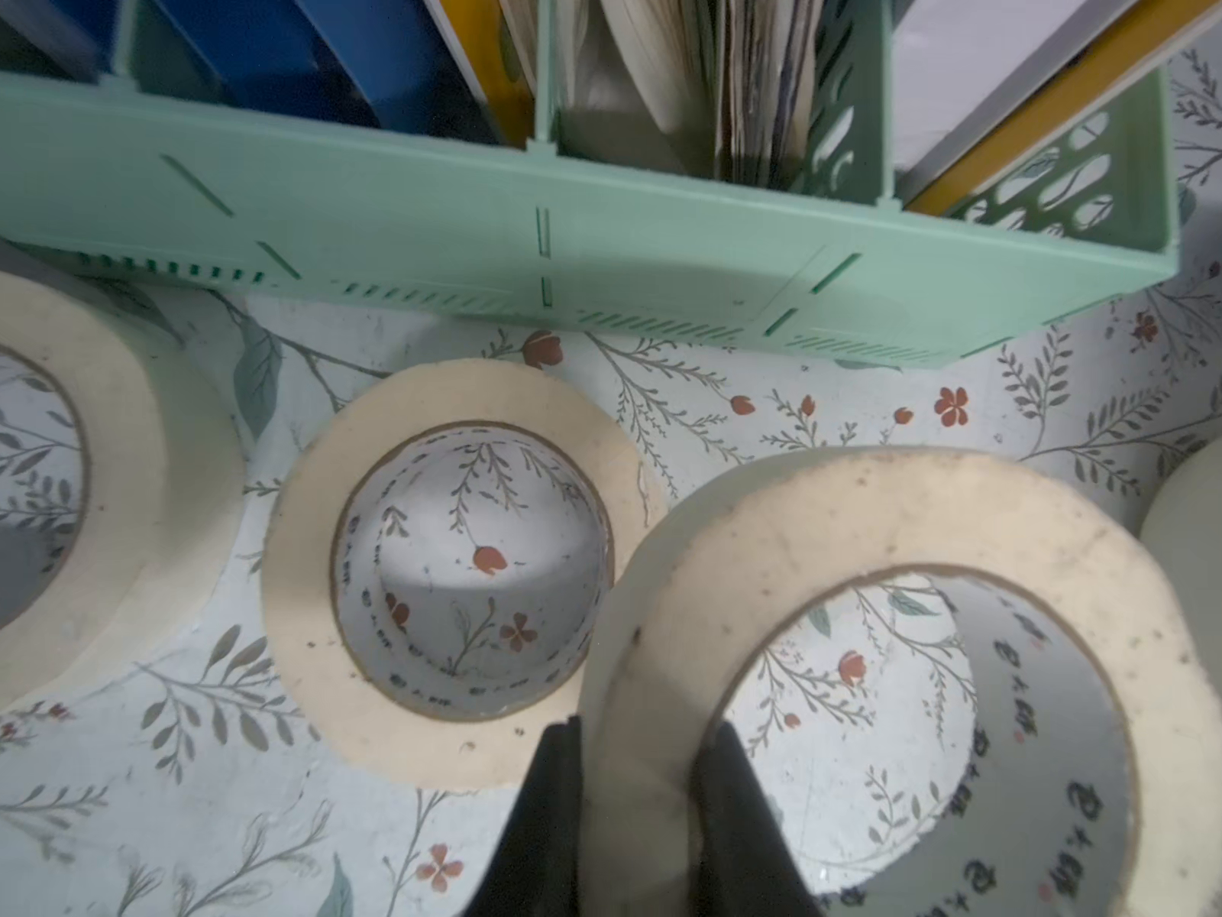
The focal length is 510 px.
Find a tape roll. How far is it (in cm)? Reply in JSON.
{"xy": [102, 513], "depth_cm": 13.8}
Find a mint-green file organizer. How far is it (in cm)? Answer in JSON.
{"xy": [138, 186], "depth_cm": 12.0}
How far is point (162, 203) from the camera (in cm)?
12.8
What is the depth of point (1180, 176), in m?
0.245
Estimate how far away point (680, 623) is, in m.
0.078
